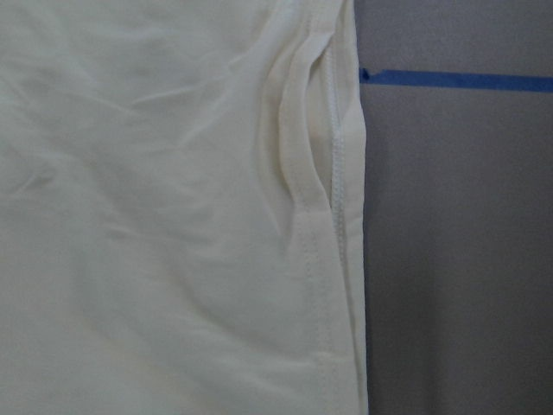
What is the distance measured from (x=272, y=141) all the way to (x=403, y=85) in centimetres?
8.9

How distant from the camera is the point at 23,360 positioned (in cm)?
22.2

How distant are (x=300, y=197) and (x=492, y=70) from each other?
0.471 ft

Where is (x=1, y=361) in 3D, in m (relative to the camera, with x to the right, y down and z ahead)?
(-0.155, 0.087, 0.222)

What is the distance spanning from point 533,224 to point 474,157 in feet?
0.163

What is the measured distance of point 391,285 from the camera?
0.225m

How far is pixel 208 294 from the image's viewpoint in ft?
0.734

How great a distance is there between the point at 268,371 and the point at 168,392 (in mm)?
54

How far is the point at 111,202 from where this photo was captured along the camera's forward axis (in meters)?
0.237

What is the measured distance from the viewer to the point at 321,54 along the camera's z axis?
0.821 ft

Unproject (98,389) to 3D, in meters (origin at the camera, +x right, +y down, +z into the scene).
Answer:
(-0.097, 0.099, 0.216)

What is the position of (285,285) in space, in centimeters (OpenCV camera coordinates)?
(0.4, 4.5, 22.5)

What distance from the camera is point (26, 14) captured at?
26.8 centimetres

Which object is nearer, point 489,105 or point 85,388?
point 85,388

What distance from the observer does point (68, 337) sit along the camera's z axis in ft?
0.730

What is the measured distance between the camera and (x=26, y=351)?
22.3 centimetres

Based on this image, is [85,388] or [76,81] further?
[76,81]

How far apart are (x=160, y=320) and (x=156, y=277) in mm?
23

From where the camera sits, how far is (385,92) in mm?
246

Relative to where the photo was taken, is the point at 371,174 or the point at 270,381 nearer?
the point at 270,381

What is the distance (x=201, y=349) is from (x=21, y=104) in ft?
0.609
